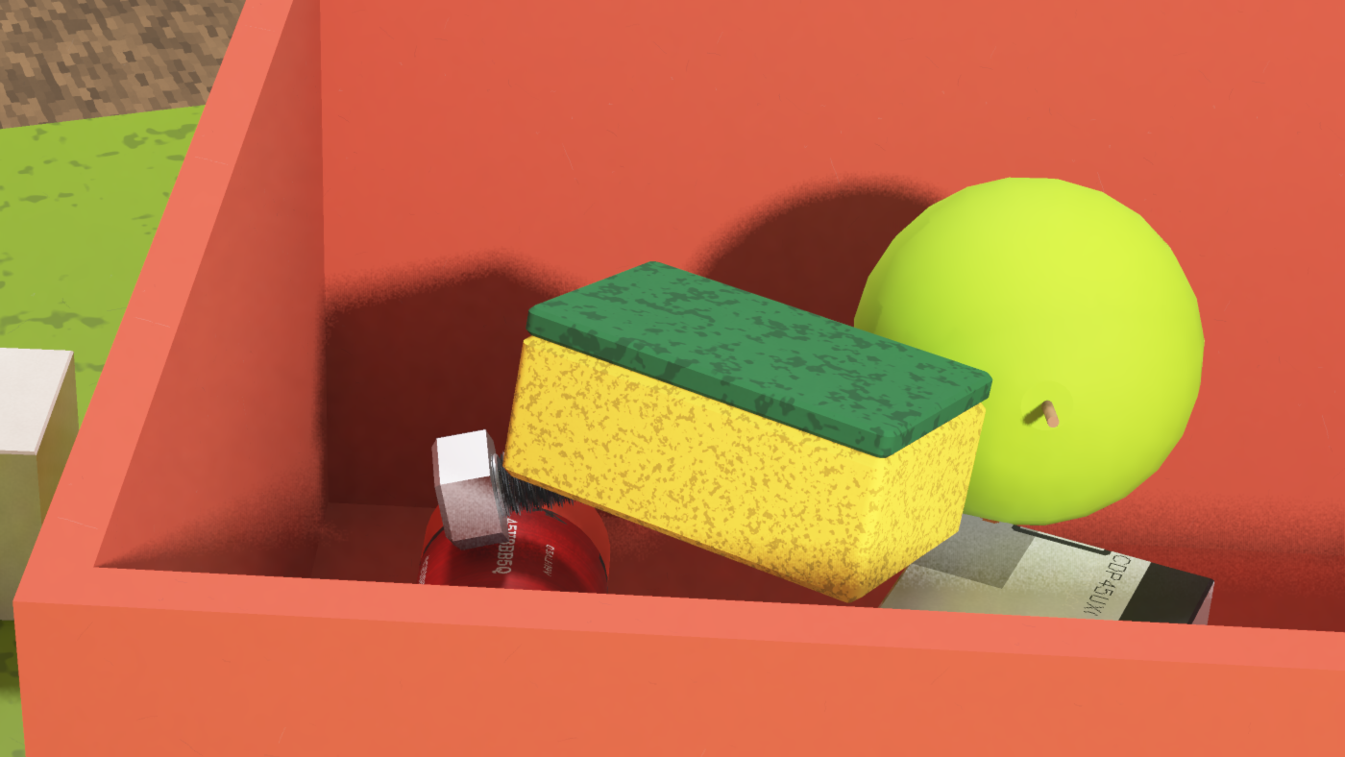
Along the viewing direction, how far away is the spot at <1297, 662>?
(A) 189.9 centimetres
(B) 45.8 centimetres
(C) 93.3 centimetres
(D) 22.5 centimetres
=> B
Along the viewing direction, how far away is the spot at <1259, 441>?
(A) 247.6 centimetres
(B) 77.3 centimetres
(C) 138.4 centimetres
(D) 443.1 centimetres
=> B
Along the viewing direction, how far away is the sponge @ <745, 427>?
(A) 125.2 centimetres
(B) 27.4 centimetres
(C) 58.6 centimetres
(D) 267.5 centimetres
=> C
